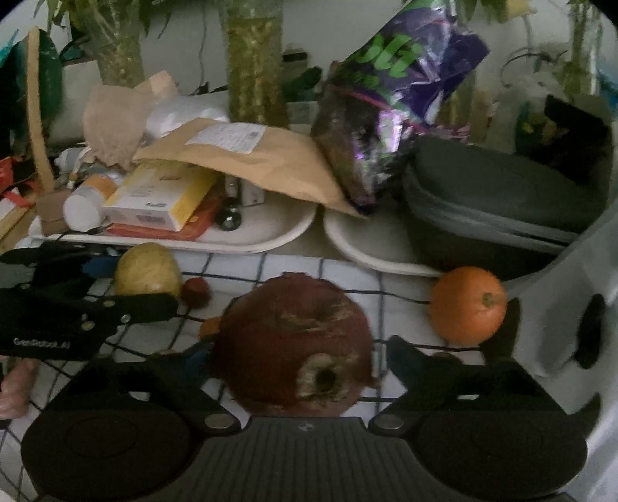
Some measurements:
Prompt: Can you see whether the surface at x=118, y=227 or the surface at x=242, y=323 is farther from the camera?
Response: surface at x=118, y=227

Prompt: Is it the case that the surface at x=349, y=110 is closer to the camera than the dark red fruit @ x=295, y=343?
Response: no

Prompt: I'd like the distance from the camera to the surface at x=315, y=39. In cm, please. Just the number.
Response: 55.7

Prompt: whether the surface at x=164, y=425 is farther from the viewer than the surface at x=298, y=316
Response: no

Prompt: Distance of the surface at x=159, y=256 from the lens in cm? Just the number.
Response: 17.4

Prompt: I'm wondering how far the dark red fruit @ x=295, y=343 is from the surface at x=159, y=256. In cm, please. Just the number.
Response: 12.1

